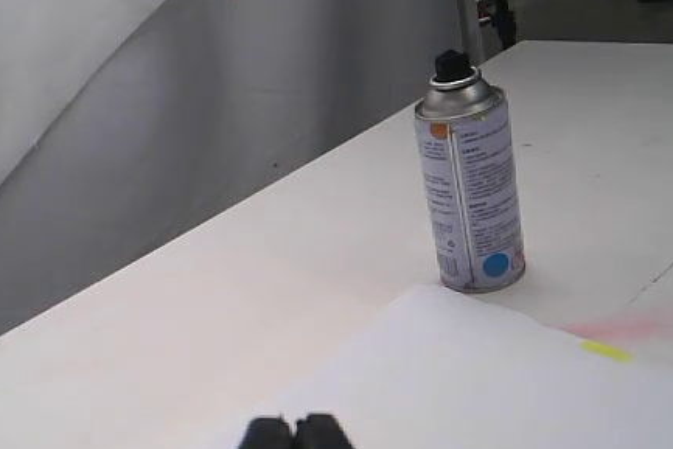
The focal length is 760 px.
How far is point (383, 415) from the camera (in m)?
0.45
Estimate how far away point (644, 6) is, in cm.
343.6
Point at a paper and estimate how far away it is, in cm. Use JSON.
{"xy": [476, 442], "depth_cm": 41.2}
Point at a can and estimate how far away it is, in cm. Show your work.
Position in the image: (470, 193)
Edges: (453, 51), (482, 293)
Span in pixels = sqrt((482 - 453)^2 + (293 - 51)^2) = 244 px
Physical span ≈ 16.4 cm
Depth = focal length * physical span / span in pixels = 760 * 16.4 / 244 = 51.1 cm
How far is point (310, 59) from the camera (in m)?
1.10
